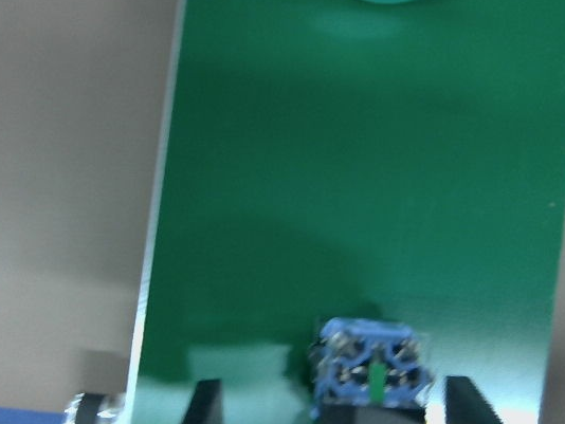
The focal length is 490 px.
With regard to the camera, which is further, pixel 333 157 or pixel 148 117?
pixel 148 117

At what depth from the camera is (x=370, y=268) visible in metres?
0.175

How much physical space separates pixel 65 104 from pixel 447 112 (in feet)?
0.568

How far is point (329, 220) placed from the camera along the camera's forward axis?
0.174 meters

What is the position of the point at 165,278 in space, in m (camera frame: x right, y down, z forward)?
(-0.040, 0.023, 0.168)

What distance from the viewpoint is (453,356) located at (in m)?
0.176

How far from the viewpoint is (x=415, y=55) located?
178 mm

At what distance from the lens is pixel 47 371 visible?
231mm

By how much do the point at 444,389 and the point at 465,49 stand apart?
0.123 metres

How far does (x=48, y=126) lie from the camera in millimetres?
234

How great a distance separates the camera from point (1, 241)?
23.1cm

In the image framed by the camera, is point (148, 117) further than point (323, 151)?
Yes

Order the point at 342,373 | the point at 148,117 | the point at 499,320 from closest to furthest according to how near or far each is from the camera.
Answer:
the point at 342,373 → the point at 499,320 → the point at 148,117

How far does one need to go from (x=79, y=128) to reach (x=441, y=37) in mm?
166

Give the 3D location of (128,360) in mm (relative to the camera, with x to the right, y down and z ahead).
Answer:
(-74, 71, 235)

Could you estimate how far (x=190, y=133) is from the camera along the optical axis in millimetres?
170

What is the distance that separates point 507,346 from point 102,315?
0.583ft

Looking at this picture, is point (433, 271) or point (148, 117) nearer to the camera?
point (433, 271)

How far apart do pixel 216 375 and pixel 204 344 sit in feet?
0.039

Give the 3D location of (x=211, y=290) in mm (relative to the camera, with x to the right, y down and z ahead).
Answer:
(-25, 27, 170)

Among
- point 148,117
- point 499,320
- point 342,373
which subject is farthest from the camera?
point 148,117

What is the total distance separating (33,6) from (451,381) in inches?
9.53

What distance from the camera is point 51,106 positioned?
235 mm
